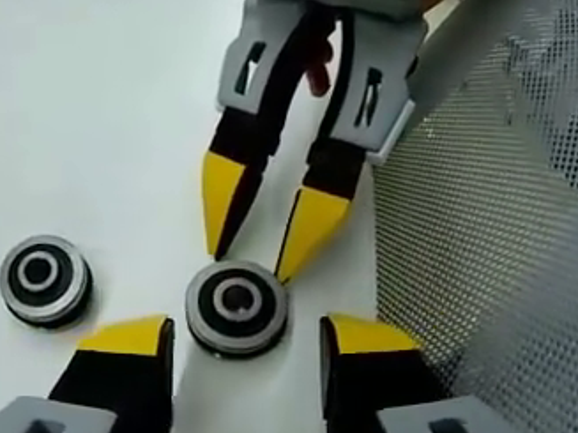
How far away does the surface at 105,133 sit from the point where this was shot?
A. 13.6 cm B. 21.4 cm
B

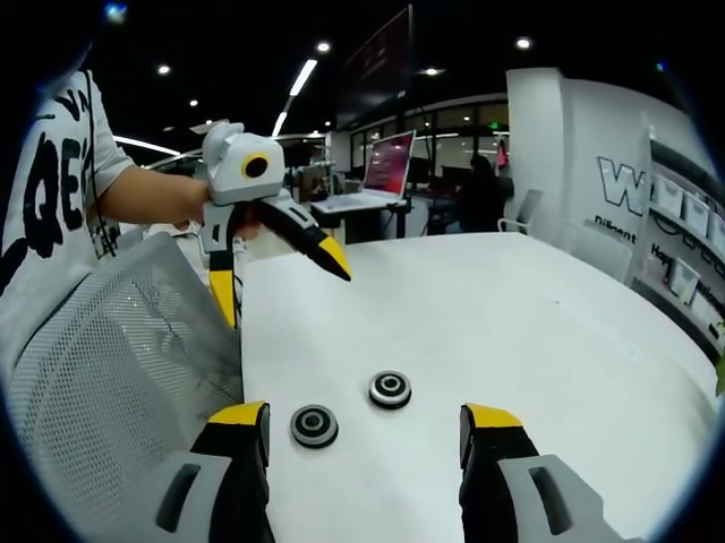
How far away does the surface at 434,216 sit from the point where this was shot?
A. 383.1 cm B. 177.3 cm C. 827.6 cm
B

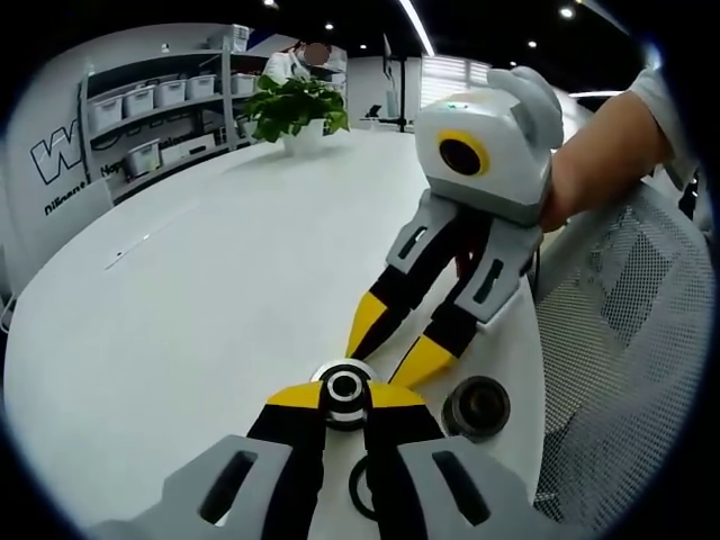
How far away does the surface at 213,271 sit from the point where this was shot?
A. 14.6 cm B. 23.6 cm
B

